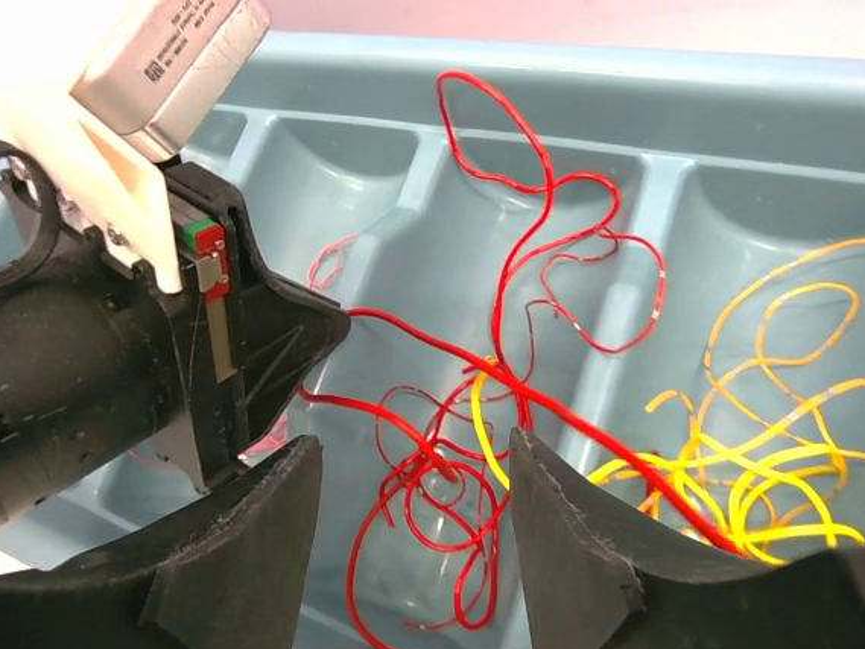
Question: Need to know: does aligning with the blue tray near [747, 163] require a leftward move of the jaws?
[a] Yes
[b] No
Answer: [b] No

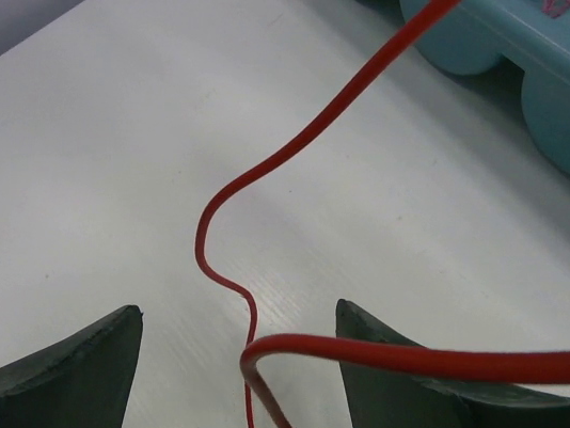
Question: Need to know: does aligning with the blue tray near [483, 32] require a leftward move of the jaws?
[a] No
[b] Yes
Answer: [a] No

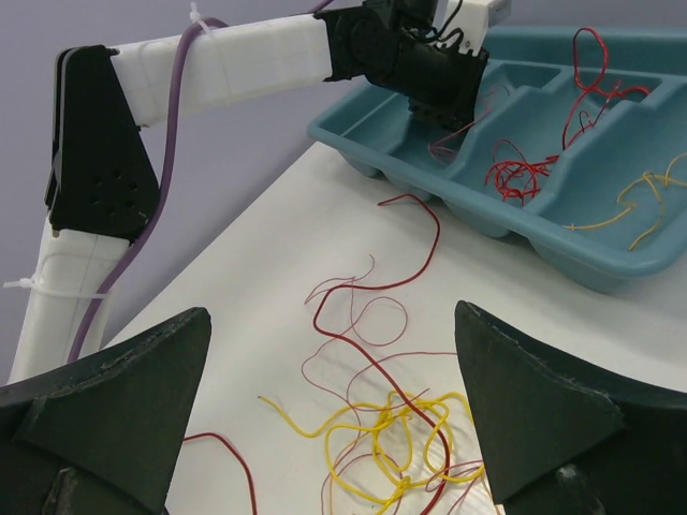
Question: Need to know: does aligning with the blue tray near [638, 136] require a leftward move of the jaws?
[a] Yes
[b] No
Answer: [b] No

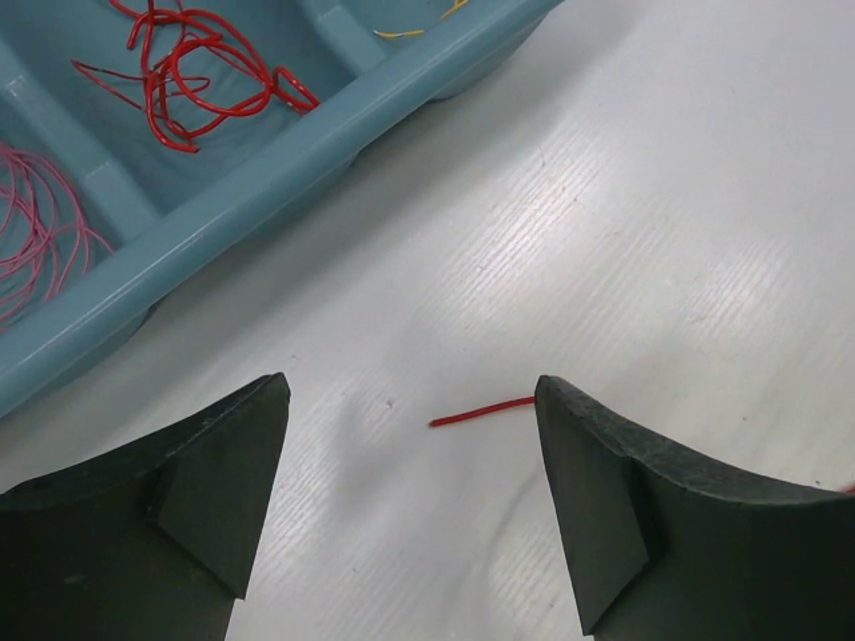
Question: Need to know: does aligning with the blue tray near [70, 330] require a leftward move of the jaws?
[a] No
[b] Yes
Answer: [b] Yes

